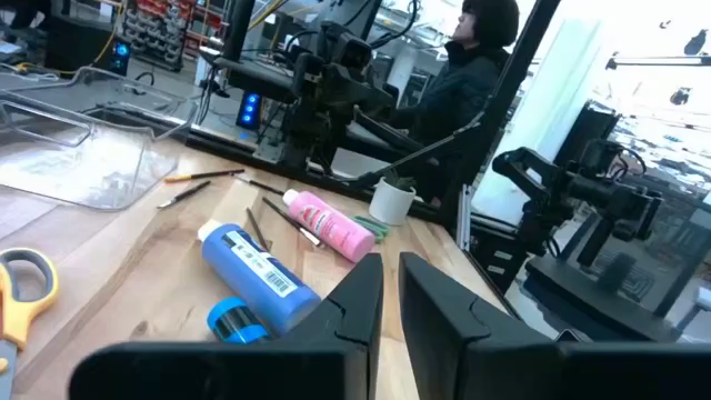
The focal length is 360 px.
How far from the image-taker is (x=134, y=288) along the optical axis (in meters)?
0.317

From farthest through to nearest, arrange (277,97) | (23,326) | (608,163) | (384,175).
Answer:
(277,97)
(608,163)
(384,175)
(23,326)

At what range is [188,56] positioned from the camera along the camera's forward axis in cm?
503.1

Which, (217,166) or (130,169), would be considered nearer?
(130,169)

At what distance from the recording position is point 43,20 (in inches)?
135.07

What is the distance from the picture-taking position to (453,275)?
0.590 meters

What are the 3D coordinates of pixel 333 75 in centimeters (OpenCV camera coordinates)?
(-3.5, -18.5, 51.5)

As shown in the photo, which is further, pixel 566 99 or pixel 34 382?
pixel 566 99

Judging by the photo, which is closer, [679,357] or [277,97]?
[679,357]

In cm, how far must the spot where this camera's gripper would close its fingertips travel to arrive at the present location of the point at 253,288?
24.8

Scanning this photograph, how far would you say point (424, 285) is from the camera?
8.2 centimetres

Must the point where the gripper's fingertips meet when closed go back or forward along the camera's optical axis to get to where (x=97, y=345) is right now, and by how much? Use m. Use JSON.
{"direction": "forward", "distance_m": 0.145}

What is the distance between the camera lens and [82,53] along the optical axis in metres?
3.647

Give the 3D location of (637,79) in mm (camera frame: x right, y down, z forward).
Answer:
(2831, -1265, 3615)

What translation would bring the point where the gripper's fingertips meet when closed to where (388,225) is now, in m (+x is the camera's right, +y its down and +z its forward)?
(0.047, 0.022, 0.588)

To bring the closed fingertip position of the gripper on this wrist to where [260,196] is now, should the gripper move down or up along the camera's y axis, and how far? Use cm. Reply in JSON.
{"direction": "up", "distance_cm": 3.2}

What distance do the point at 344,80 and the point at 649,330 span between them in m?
1.656

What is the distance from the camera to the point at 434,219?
818 mm

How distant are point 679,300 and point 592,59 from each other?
2.728 meters

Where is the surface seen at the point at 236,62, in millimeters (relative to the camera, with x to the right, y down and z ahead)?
(-353, -407, 1032)

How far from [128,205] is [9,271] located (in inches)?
6.51

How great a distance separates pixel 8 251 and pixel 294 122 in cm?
48.2

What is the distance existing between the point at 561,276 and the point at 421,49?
330.7cm

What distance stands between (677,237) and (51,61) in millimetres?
5362

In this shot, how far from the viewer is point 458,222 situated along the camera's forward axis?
2.520 feet

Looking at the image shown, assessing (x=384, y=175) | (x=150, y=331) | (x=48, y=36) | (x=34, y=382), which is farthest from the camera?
(x=48, y=36)

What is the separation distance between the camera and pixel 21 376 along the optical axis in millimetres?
219
